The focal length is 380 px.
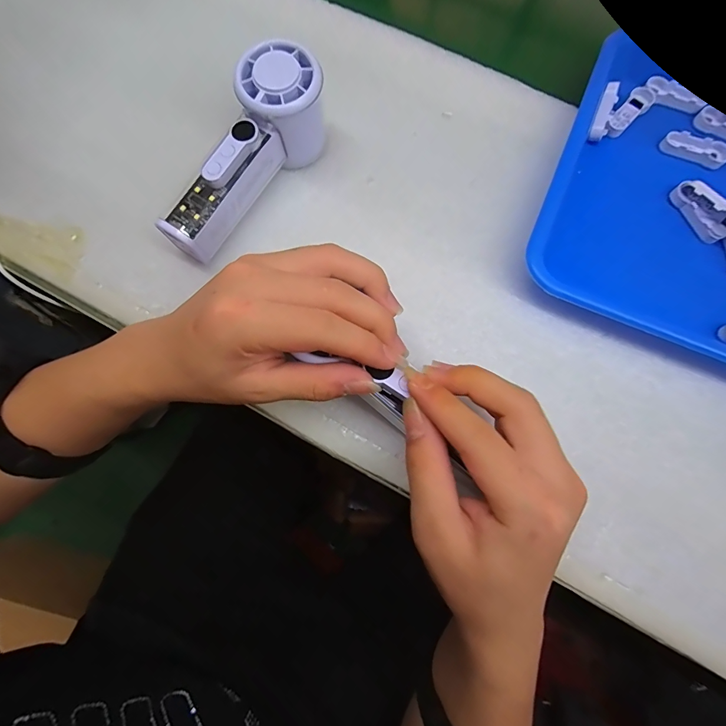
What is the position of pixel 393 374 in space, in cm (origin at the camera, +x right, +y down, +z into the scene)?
(1.6, 0.6, 20.4)

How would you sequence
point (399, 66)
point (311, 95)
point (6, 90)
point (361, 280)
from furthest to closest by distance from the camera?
point (6, 90), point (399, 66), point (311, 95), point (361, 280)

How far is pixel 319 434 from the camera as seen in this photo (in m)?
0.253

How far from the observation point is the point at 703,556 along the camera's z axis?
0.241 m

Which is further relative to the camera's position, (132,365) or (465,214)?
(465,214)

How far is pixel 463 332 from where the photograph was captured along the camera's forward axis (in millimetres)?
272

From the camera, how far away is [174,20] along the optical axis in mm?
404

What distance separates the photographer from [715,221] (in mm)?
284

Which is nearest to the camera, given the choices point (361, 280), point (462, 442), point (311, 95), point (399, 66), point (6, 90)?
point (462, 442)

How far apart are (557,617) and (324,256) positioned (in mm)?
793

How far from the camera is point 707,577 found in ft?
0.783

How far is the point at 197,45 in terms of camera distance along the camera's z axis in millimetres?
422

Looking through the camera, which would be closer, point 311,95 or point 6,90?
point 311,95

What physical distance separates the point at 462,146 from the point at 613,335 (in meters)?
0.192

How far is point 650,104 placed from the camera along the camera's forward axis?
31.4 centimetres

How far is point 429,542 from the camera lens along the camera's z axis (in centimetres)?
17.9

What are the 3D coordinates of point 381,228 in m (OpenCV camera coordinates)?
(0.014, -0.102, 0.289)

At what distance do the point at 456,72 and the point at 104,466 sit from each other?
103.5cm

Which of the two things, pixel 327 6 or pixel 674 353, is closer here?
pixel 674 353

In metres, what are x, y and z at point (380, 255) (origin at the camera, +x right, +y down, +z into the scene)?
(0.014, -0.081, 0.285)

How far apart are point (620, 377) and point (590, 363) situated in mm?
22

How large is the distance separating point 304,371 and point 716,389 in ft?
0.962

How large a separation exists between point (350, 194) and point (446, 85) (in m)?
0.138
